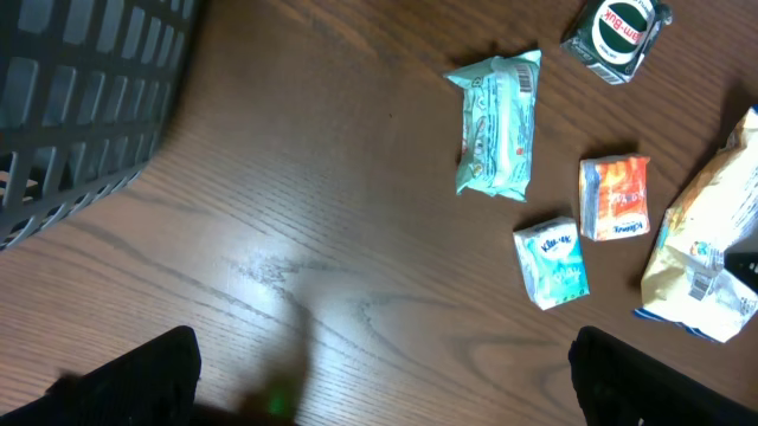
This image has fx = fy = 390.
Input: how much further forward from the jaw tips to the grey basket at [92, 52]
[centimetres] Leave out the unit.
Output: 11.2
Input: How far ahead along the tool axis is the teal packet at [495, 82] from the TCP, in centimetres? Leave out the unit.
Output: 24.5
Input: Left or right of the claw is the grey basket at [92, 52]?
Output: left
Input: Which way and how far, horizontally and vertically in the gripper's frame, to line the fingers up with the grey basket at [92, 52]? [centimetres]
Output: left 12.8 / up 6.2
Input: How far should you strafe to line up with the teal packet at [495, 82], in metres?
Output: right 0.089
